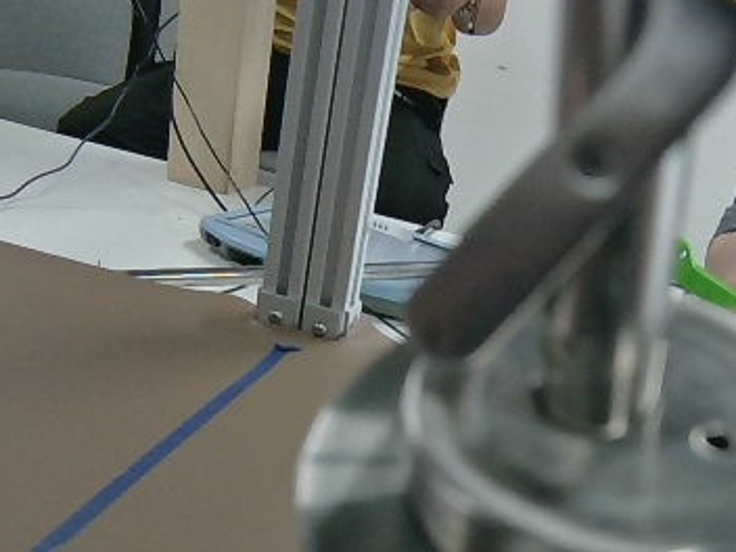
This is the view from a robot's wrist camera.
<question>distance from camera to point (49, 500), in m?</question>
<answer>0.456 m</answer>
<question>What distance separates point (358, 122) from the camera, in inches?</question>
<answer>24.6 in</answer>
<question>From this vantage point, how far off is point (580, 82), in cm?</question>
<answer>11.7 cm</answer>
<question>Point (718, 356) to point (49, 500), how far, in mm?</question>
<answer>383 mm</answer>
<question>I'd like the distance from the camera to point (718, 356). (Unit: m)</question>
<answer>0.142 m</answer>
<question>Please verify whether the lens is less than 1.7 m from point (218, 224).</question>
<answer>yes</answer>
